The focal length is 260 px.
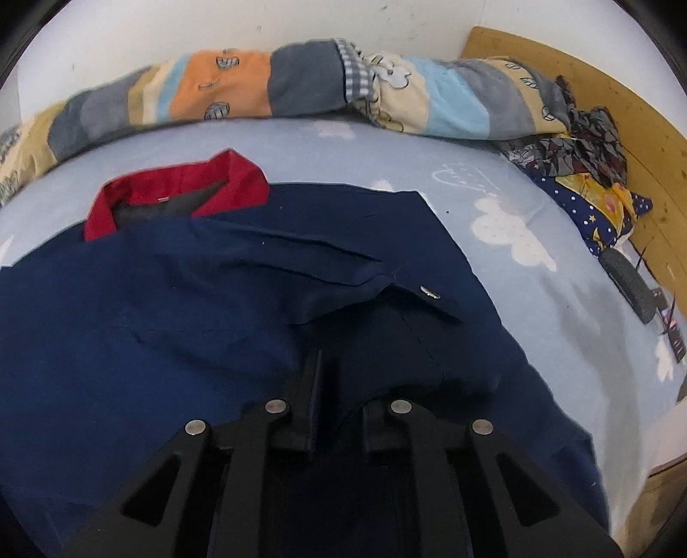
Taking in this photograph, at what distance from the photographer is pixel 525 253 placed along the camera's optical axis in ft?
0.75

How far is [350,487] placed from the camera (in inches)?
3.43

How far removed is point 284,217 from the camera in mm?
181

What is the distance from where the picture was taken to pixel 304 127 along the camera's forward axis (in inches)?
14.06

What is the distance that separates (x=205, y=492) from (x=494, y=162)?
1.840ft

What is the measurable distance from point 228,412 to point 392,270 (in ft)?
0.41

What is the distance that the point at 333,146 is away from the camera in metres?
0.32

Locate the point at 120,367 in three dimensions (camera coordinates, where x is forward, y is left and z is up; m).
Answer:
(0.096, 0.114, -0.041)

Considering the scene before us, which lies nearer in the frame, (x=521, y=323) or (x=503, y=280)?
(x=521, y=323)

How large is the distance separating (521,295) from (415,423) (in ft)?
0.59

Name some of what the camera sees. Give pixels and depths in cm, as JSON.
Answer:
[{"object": "cuff", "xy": [430, 293], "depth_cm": 15.8}, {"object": "navy jacket", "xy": [180, 309], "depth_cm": 11.9}, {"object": "light blue bed sheet", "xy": [537, 301], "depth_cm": 18.7}, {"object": "red collar", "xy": [172, 189], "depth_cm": 19.8}]

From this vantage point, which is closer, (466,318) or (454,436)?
(454,436)

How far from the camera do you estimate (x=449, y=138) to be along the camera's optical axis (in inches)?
17.12

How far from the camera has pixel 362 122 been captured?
40.4 cm

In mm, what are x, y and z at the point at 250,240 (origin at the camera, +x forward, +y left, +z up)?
(154, 56, 29)

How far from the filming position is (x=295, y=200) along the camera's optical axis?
0.20 metres

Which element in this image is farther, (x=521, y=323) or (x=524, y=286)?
(x=524, y=286)

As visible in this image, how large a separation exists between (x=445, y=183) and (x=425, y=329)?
8.88 inches
